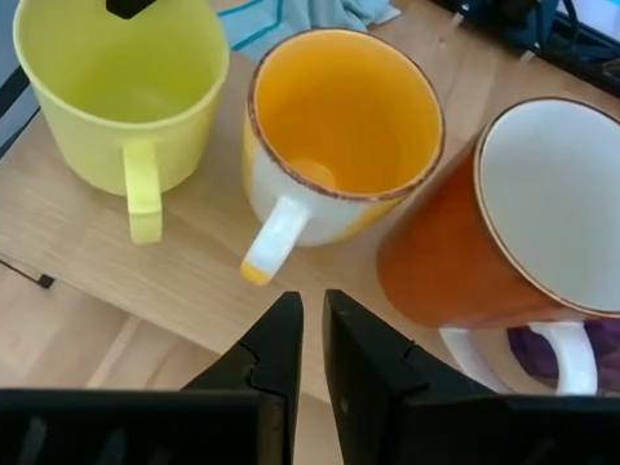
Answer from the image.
The distance from the camera to the point at (310, 56) is 7.7 inches.
The distance separating the point at (580, 49) and the point at (310, 56) is roughly 21.4 inches.
The Euclidean distance from the point at (442, 302) to the point at (49, 153) measures 9.5 inches.
Comparing the point at (53, 62) and the point at (580, 49), the smaller distance from the camera belongs to the point at (53, 62).
The point at (442, 302) appears at a camera distance of 8.3 inches.
